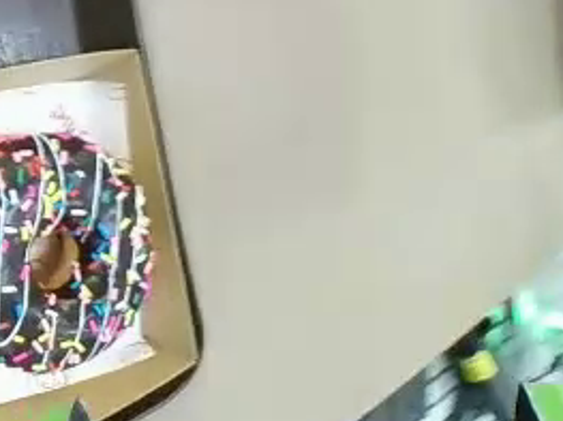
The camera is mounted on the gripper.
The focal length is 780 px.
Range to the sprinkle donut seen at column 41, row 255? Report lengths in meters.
That's 0.292m.
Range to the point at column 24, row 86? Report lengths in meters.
That's 0.291m.
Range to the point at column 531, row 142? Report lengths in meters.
That's 0.643m.
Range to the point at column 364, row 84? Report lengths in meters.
That's 0.479m.
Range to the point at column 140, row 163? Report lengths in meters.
That's 0.329m.
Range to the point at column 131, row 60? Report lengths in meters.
That's 0.315m.
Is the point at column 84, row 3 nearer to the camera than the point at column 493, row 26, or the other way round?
I'd say the point at column 84, row 3.
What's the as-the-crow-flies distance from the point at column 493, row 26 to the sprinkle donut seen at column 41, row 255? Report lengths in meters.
Around 0.424m, point to point.
